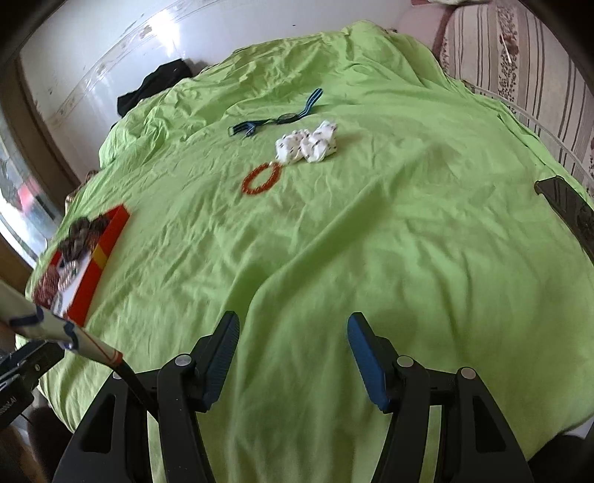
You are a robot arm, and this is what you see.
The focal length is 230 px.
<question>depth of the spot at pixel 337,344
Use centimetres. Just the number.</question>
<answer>13</answer>
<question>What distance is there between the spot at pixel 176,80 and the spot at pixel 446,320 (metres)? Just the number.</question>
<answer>0.92</answer>
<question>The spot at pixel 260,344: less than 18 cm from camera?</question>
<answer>yes</answer>
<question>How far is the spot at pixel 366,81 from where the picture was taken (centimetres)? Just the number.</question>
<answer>35</answer>
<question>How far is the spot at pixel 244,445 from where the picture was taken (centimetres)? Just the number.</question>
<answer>10</answer>
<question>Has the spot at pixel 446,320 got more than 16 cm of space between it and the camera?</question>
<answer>no</answer>
